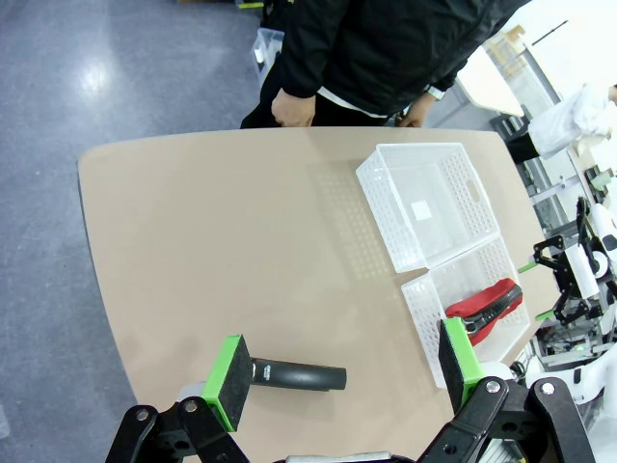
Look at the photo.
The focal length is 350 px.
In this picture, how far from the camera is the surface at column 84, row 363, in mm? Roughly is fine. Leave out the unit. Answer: 952
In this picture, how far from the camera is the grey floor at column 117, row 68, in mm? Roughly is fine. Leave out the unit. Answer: 1356
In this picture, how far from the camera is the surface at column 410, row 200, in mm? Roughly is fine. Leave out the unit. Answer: 655
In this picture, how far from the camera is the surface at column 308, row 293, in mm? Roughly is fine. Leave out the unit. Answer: 477
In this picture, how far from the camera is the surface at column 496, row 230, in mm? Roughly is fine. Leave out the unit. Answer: 672
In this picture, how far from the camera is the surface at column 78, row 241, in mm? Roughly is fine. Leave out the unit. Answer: 1070
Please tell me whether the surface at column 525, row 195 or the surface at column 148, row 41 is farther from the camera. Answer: surface at column 148, row 41
